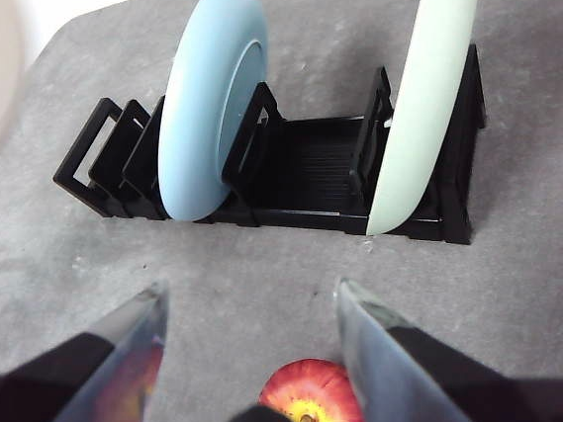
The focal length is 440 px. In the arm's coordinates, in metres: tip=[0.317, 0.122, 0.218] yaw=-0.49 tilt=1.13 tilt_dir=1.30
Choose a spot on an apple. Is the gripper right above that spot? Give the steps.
Apple: at (315, 404)
Going straight down, the gripper lands: below the image
Gap right in the image ≈ -0.027 m
Gap up in the image ≈ 0.010 m
Image right, in the arm's axes = (cos(yaw), sin(yaw)) = (cos(-0.49), sin(-0.49)) = (0.882, -0.471)
Image up, in the arm's axes = (-sin(yaw), cos(yaw)) = (0.471, 0.882)
Move = gap right · image right + gap up · image up = -0.027 · (0.882, -0.471) + 0.010 · (0.471, 0.882) = (-0.019, 0.022) m
New position = tip + move = (0.317, 0.122) + (-0.019, 0.022) = (0.298, 0.144) m
Distance to move = √((-0.019)² + 0.022²) = 0.029 m
Lined up (within 0.02 m)? 0.029 ≥ 0.02, so no
